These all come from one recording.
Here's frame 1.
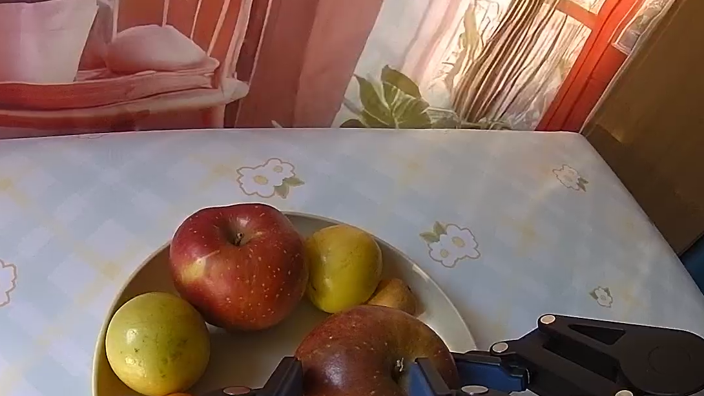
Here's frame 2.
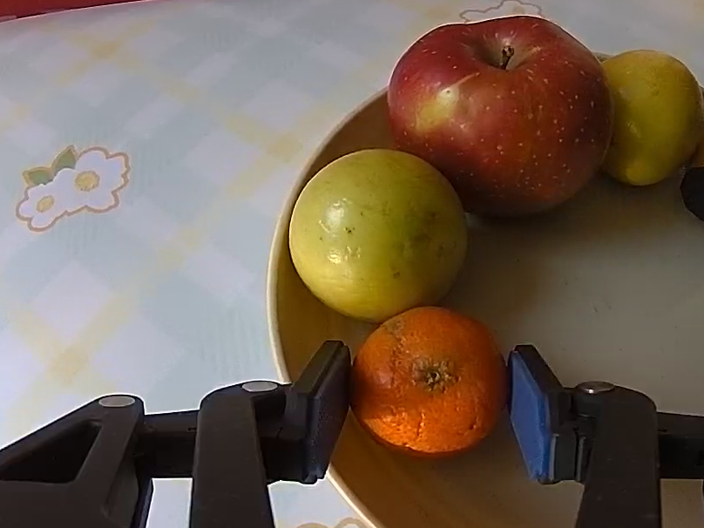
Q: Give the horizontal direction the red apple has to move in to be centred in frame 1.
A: Right
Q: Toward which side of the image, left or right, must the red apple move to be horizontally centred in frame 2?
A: Left
